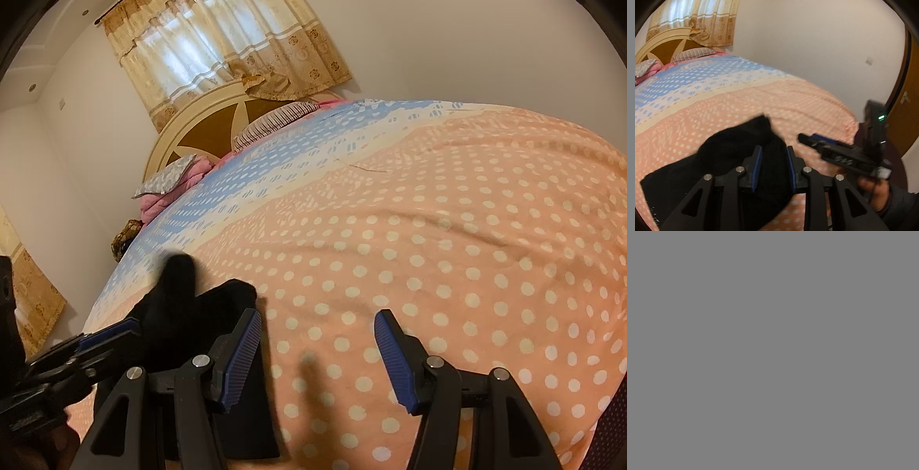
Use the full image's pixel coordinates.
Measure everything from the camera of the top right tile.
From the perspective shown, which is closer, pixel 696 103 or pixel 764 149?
pixel 764 149

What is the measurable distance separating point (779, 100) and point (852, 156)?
29.6 cm

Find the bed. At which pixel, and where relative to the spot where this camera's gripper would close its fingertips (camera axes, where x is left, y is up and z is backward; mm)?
[759,99], offset (48, 109, -225)

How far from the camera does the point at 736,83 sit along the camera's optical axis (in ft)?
1.516

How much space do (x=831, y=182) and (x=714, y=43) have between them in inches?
76.36

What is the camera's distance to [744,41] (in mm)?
1567

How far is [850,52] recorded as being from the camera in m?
0.790

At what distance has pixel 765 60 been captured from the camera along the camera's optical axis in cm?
170.4

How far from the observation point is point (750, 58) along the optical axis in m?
1.924

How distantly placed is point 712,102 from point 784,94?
0.883 ft

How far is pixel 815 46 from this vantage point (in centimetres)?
103.9

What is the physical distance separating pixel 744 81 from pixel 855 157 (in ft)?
1.729

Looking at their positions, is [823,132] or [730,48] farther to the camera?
[730,48]

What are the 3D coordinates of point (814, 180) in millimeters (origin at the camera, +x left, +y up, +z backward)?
(-26, -38, -61)

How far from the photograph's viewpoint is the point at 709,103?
0.305 m

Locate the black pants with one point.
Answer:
(734, 159)

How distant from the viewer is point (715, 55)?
101.0 cm

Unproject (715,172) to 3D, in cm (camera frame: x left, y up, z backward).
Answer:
(6.8, -5.9, -10.4)

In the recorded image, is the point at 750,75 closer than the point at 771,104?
No
